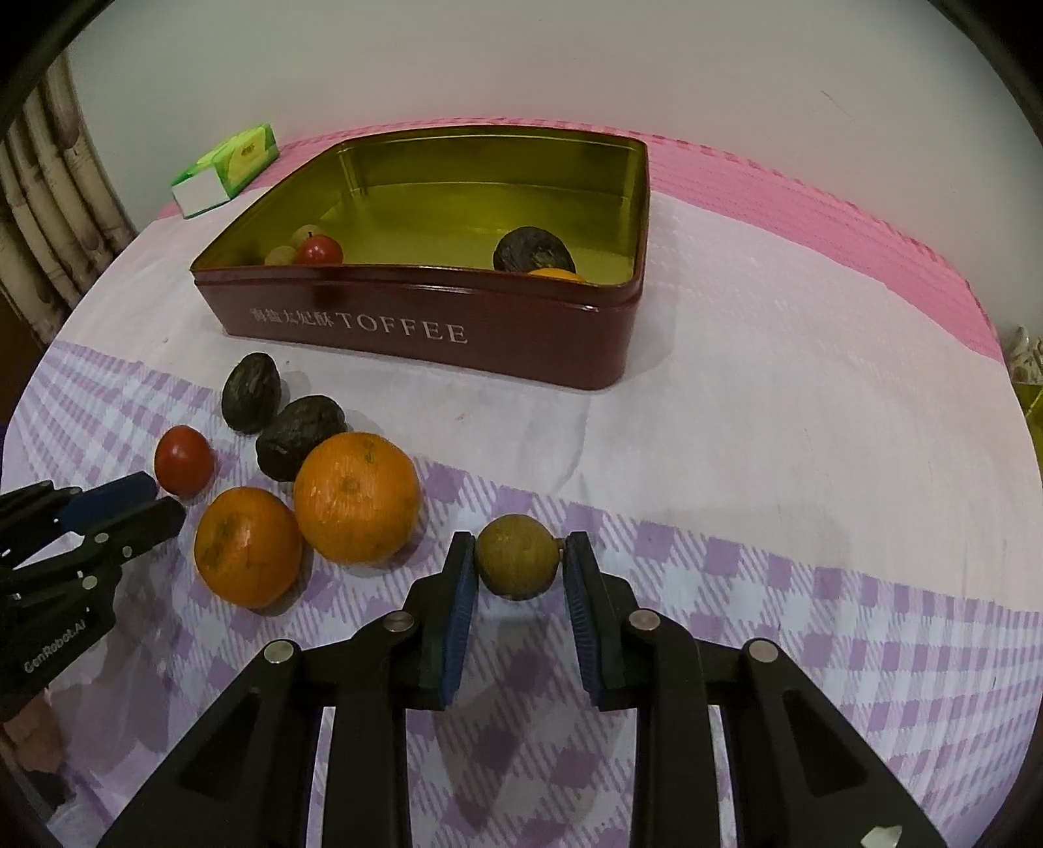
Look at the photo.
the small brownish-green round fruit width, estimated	0.026 metres.
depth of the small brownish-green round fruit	0.108 metres.
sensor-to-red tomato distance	0.127 metres.
